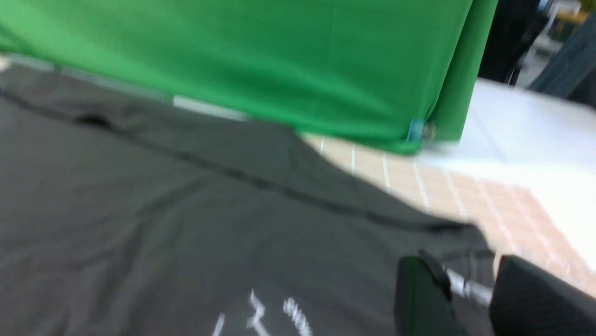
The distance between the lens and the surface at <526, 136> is 0.793 meters.
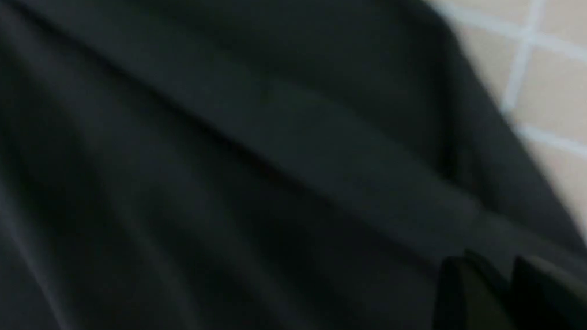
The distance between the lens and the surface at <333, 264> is 0.202 meters.
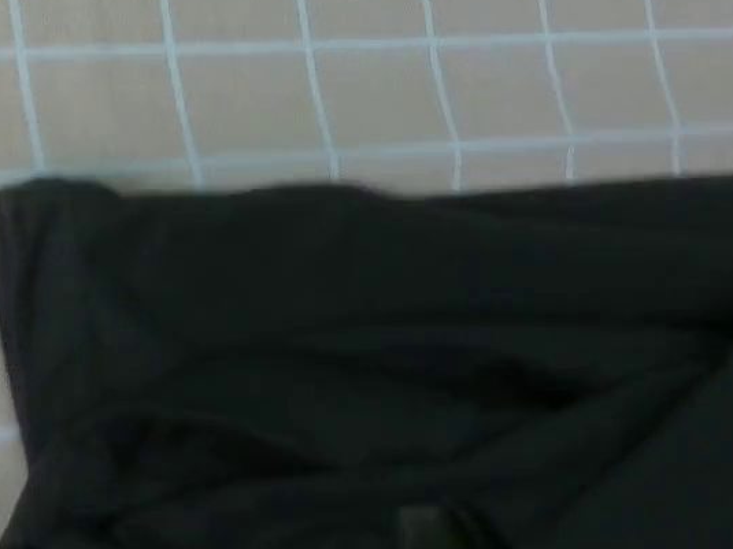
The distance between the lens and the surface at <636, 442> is 0.387 meters.
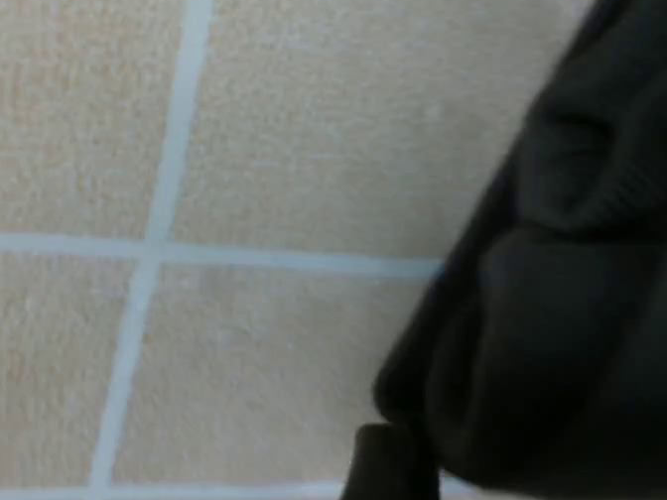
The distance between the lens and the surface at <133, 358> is 0.108 meters.
